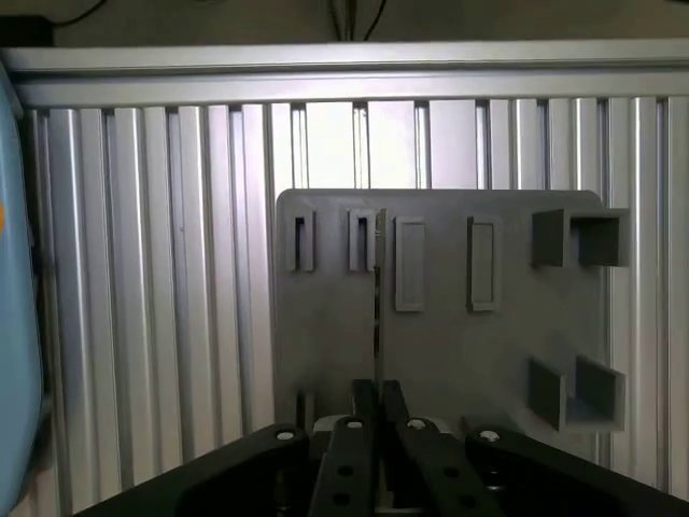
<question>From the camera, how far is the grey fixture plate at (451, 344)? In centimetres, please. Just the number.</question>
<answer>26.9</answer>
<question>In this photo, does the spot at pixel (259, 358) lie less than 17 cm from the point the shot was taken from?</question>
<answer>no</answer>
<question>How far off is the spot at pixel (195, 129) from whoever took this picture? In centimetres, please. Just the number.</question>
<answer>26.7</answer>
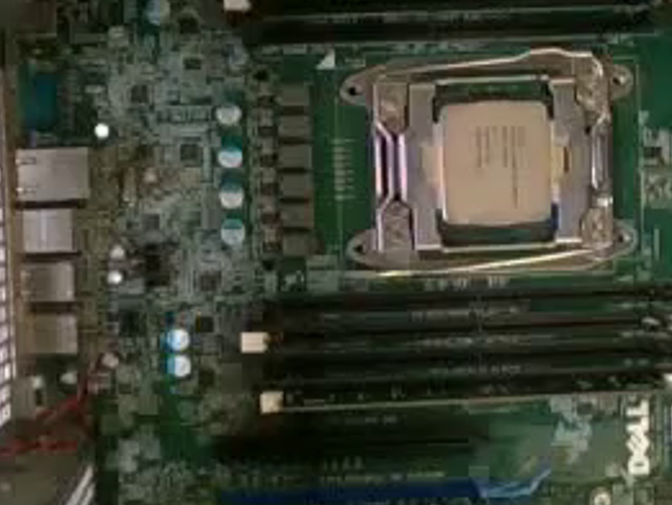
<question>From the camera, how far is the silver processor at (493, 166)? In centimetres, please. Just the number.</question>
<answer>35.7</answer>
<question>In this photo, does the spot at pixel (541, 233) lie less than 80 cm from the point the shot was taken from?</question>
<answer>yes</answer>
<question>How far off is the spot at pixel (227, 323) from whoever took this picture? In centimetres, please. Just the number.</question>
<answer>35.7</answer>
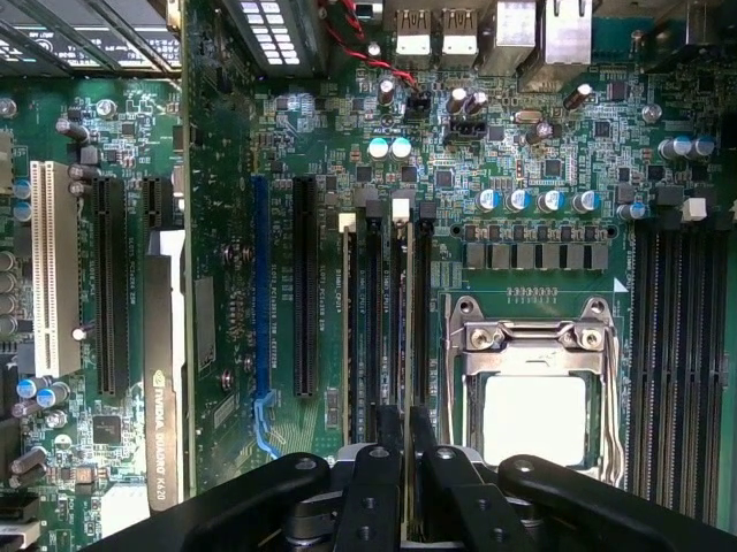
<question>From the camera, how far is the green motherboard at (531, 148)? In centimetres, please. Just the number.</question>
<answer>19.0</answer>
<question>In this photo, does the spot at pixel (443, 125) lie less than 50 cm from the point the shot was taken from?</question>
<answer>yes</answer>
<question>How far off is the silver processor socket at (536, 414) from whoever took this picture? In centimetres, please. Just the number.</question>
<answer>18.8</answer>
